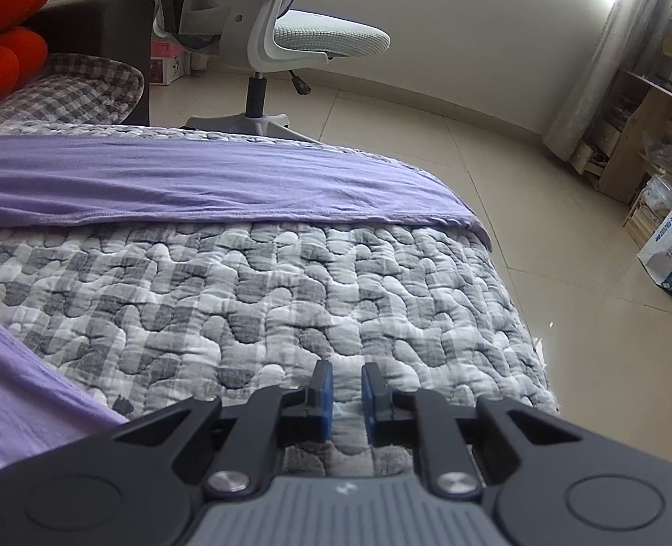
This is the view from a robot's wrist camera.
(1) How far away does the surface at column 99, row 245 sit from the point where this was shot, in millimeters?
Solution: 205
(2) Compute the depth of the surface at column 415, row 277 in camera coordinates. Answer in millimeters.
Solution: 237
(3) Give the 3D distance separating the surface at column 120, row 255 and the surface at column 525, row 245. Answer in millimeters.
Solution: 1160
(4) Which lies at a shorter distance from the camera: the surface at column 355, row 34 or the surface at column 525, row 245?
Solution: surface at column 355, row 34
(5) Need depth of the surface at column 650, row 138 from the camera. Answer in millimeters.
Solution: 1444
(6) Could you tell me how far apart the surface at column 415, row 277 and the surface at column 355, row 34 really are, in millimeters?
Solution: 769
(7) Judge whether the surface at column 369, row 220 lies more than 100 mm away from the camera.
Solution: yep
(8) Quick one: depth of the surface at column 120, row 255, in millimeters?
Solution: 200
